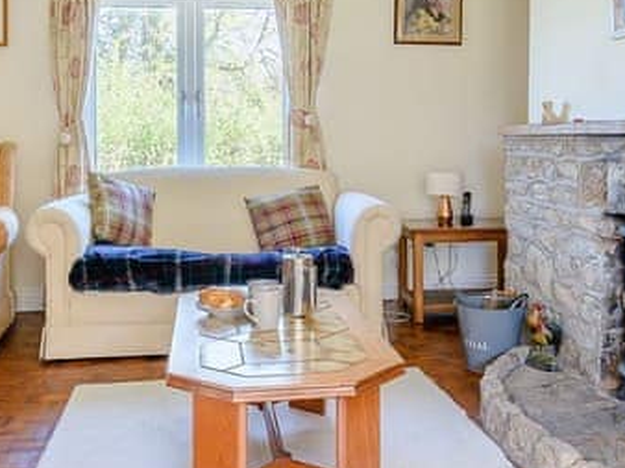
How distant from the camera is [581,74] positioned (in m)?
3.24

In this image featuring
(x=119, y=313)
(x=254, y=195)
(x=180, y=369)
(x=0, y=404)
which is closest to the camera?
(x=180, y=369)

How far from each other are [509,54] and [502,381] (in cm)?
255

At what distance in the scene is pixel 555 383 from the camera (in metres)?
3.00

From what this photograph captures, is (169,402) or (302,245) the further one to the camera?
(302,245)

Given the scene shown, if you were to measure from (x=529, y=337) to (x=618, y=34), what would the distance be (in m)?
1.37

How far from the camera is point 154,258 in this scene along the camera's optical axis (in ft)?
11.6

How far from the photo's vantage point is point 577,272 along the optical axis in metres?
3.13

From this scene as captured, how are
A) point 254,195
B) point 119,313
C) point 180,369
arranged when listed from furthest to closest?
1. point 254,195
2. point 119,313
3. point 180,369

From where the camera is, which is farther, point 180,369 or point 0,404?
point 0,404

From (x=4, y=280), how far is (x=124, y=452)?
171 centimetres

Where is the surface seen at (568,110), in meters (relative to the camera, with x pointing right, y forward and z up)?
(1.14, 3.36, 0.58)

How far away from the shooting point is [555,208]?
3.28 m

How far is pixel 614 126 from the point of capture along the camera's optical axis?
268 centimetres

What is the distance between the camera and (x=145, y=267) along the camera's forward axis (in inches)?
138

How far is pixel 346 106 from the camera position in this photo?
4.63 m

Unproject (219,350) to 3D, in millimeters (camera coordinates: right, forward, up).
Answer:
(-279, 2196, -321)

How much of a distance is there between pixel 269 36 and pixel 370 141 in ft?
3.08

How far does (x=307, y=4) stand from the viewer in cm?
438

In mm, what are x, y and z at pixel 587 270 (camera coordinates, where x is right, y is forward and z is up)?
(1056, 3053, -115)

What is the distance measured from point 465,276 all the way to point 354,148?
1090 millimetres

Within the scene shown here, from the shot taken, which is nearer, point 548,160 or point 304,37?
point 548,160

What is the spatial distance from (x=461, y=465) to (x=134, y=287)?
1.68 m
